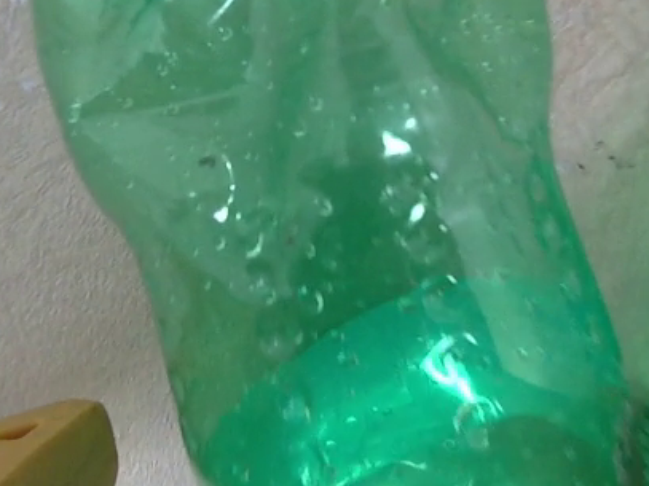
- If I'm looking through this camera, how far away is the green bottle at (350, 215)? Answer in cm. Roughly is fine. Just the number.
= 6
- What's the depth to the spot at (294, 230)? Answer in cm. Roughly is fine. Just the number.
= 7
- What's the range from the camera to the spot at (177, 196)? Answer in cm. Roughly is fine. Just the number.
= 7
